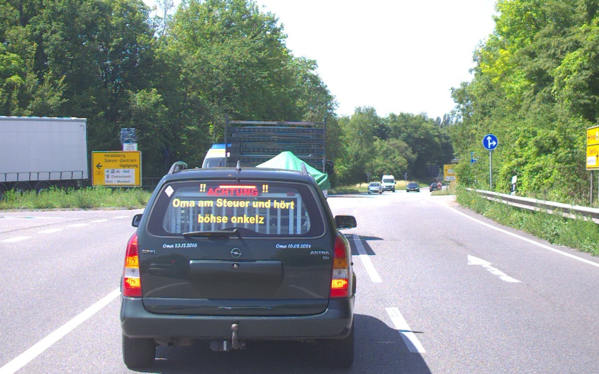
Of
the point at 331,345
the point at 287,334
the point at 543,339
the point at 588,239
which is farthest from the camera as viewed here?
the point at 588,239

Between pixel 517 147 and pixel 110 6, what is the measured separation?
32.4 metres

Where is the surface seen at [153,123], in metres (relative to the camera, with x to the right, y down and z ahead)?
(-9.54, -4.10, 79.30)

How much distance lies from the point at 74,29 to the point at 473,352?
2460 inches

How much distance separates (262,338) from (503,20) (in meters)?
48.2

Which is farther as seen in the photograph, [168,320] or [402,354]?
[402,354]

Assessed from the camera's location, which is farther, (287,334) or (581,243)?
(581,243)

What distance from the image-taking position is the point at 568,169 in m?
35.7

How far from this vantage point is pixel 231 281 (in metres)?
7.88

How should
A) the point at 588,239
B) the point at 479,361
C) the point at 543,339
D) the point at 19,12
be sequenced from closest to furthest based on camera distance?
the point at 479,361
the point at 543,339
the point at 588,239
the point at 19,12

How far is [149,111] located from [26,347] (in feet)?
223

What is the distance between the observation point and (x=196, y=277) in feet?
26.1

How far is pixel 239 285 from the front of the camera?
26.2 feet

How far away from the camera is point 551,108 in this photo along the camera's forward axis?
50265 millimetres

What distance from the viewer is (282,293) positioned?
7817 mm

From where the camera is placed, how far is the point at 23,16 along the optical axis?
69.7 metres

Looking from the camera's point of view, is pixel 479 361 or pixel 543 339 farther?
pixel 543 339

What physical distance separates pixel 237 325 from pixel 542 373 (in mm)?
2420

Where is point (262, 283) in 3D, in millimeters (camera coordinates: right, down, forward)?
(-242, 623, 7932)

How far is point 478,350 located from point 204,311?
9.23ft

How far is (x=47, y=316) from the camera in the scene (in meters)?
11.7

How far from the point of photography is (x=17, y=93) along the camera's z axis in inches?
2533

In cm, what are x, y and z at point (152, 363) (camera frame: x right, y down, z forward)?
(-103, 123, 851)
